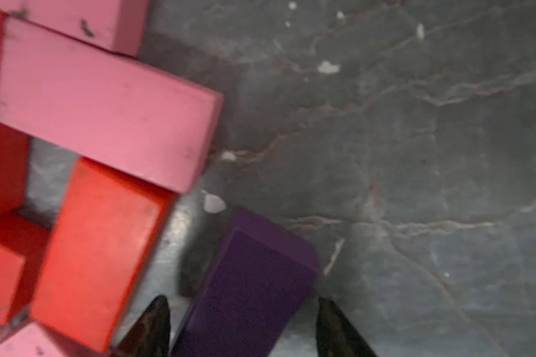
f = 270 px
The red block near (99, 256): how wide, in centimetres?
3.1 centimetres
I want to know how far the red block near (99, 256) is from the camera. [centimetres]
8.6 centimetres
